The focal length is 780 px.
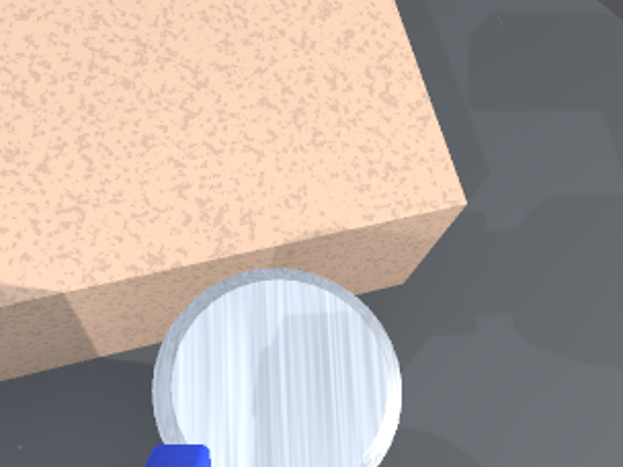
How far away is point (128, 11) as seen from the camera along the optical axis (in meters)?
0.247

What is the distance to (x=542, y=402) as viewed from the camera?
0.306 m

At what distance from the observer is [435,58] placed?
358 mm

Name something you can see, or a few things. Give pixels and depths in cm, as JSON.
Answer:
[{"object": "can", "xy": [279, 392], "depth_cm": 16.1}, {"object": "box", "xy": [21, 82], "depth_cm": 23.4}]

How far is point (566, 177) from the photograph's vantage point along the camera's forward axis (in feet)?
1.131

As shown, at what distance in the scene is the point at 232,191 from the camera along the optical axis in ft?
0.755

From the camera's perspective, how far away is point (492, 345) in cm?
31.2

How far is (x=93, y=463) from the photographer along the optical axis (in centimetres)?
27.7
